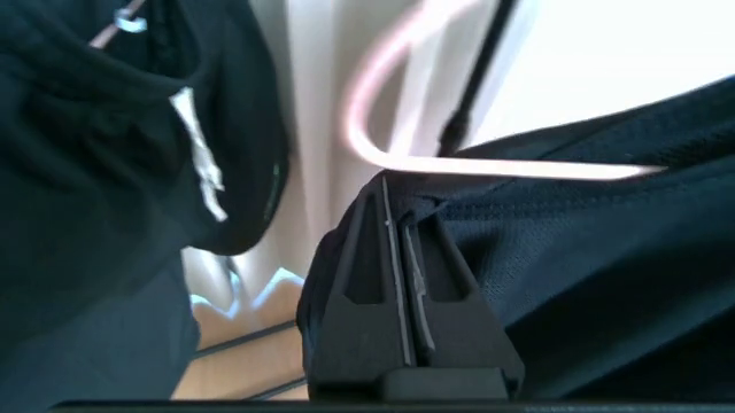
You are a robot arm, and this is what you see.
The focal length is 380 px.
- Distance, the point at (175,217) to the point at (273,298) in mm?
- 924mm
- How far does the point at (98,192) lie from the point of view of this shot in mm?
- 238mm
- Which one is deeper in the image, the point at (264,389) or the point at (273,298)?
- The point at (273,298)
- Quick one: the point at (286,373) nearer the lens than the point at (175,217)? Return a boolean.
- False
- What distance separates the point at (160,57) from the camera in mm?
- 298mm
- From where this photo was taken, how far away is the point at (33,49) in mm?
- 175mm
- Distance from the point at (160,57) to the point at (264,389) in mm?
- 974mm
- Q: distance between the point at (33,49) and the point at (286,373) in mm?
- 1048mm
